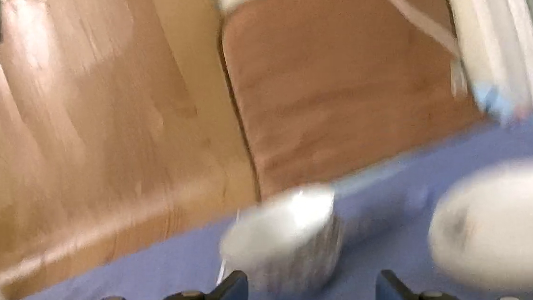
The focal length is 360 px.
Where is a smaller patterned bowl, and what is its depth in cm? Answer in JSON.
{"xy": [308, 252], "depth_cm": 21.0}
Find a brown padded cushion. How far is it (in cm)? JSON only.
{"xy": [337, 86], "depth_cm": 49.9}
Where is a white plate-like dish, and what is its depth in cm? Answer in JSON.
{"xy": [523, 224], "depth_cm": 18.2}
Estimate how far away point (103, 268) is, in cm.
47.3
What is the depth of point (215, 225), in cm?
46.7
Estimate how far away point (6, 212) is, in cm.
51.4
